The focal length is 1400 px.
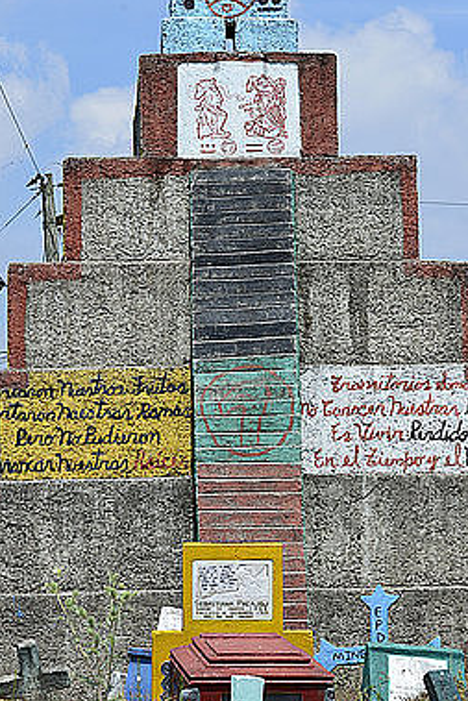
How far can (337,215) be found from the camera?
23450 mm

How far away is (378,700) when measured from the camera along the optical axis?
16317 mm

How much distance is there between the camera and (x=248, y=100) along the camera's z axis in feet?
78.7

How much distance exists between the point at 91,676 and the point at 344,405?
5.80 metres

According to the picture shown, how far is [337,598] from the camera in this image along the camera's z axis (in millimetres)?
21428

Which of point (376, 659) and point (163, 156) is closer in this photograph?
point (376, 659)

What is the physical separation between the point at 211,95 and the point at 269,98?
0.98 meters

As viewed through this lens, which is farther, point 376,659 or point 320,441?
point 320,441

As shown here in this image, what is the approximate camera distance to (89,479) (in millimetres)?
21866

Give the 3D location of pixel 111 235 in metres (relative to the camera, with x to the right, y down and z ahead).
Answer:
(-2.02, -1.90, 23.36)

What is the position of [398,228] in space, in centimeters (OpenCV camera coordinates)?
(274, -203, 2338)

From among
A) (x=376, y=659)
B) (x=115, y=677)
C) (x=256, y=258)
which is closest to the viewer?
(x=376, y=659)

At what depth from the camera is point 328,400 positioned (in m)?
22.4

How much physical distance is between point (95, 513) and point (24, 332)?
3236 millimetres

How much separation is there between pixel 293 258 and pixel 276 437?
10.0ft

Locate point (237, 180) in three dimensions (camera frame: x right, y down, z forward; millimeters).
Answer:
(64, -2834, 23487)

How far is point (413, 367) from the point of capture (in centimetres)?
2257

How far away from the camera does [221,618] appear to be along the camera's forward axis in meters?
18.8

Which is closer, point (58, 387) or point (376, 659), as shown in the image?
point (376, 659)

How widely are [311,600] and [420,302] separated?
517 centimetres

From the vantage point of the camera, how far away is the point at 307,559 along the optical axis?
21.8 metres

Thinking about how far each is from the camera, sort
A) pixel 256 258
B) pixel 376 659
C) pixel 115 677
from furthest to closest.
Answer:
pixel 256 258, pixel 115 677, pixel 376 659

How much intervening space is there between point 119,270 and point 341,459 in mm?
4747
